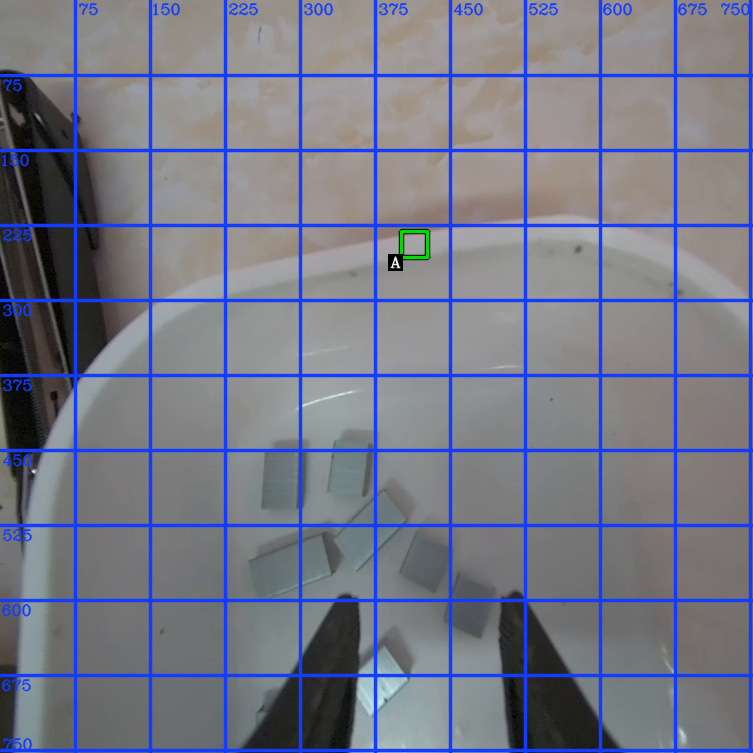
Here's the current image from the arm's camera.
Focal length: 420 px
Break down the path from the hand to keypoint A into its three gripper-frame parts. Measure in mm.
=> left 1, up 70, forward 36
